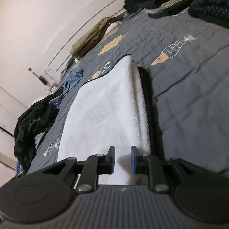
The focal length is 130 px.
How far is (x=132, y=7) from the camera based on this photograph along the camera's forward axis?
1159 millimetres

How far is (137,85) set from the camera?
231mm

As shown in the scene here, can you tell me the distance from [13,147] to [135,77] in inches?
89.70

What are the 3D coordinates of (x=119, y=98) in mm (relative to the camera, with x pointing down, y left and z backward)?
(-26, -9, -215)

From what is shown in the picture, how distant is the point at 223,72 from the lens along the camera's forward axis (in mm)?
142

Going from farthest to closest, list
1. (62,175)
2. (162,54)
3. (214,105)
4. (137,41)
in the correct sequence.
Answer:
1. (137,41)
2. (162,54)
3. (214,105)
4. (62,175)

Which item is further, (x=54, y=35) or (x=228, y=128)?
(x=54, y=35)

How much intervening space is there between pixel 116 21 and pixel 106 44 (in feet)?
1.957

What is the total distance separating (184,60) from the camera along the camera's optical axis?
224mm

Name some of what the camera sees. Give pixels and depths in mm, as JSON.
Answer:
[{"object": "crumpled blue garment", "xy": [71, 79], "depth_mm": 829}, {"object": "towel", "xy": [103, 109], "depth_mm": 217}]

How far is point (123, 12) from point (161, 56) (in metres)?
1.539

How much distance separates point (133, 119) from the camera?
160mm

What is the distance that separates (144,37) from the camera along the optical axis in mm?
456

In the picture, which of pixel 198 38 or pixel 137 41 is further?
pixel 137 41

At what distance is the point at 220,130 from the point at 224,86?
0.226 ft

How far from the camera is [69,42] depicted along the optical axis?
5.061ft

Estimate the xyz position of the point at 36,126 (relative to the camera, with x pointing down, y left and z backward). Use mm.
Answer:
(65, 449, -657)

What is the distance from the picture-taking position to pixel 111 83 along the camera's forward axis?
0.804 ft
